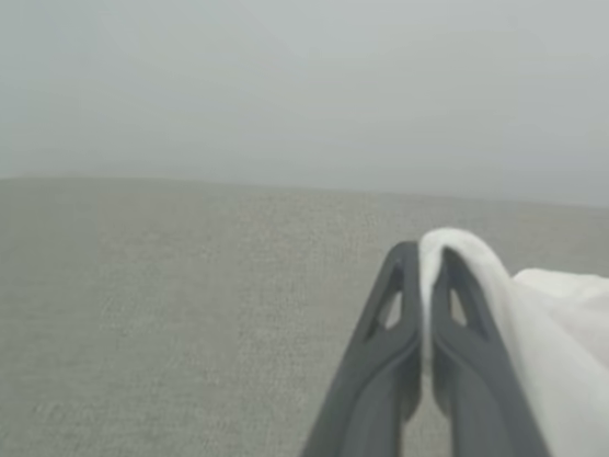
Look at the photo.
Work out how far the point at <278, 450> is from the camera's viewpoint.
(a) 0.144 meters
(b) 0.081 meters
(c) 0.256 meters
(c)

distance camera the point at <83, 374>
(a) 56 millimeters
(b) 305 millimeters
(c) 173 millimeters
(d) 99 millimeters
(b)

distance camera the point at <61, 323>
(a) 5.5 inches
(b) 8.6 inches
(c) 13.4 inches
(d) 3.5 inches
(c)

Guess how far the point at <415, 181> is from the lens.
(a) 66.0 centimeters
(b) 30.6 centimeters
(a)

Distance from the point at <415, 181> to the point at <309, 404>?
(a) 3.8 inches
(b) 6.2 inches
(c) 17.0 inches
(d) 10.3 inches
(c)

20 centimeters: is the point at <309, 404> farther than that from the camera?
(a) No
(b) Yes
(b)

